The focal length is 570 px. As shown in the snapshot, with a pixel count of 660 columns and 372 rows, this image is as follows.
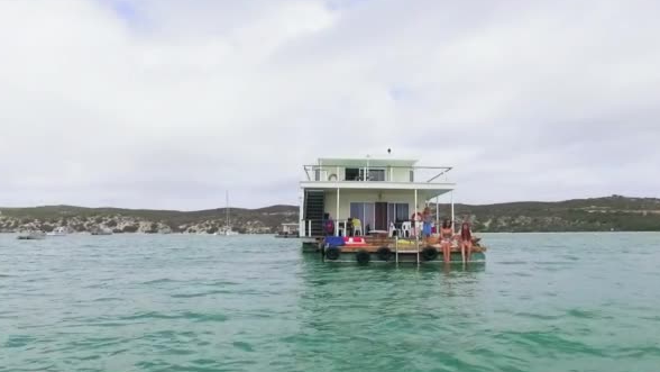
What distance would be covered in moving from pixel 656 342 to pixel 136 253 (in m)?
35.5

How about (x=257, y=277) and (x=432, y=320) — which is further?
(x=257, y=277)

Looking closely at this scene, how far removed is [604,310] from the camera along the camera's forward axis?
38.7 feet

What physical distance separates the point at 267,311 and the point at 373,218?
17.1m

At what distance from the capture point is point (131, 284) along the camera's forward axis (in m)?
18.0

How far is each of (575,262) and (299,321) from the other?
21.5m

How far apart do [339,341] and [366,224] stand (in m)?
19.7

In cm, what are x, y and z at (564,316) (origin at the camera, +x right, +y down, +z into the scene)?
(452, 251, 1098)

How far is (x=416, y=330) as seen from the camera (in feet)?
30.8

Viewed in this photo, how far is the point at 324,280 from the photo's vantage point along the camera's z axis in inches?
697

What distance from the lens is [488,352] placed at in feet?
25.9

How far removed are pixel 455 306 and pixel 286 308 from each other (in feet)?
11.8

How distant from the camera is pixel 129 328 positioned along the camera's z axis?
994 centimetres

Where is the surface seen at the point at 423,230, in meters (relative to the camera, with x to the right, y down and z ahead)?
(3.99, 1.91, 24.22)

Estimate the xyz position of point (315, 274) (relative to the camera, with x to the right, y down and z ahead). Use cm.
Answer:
(-48, 306, 1967)

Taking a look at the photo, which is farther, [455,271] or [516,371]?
[455,271]

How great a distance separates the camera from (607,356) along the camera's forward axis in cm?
770

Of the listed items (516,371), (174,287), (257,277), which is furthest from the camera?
(257,277)

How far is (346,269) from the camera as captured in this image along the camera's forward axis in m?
21.2

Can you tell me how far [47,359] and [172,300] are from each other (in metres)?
5.86

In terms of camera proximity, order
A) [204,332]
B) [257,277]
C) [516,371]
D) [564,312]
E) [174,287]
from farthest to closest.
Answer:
[257,277] > [174,287] > [564,312] > [204,332] > [516,371]

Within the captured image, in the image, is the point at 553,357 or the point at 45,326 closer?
the point at 553,357

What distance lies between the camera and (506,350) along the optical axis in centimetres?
802
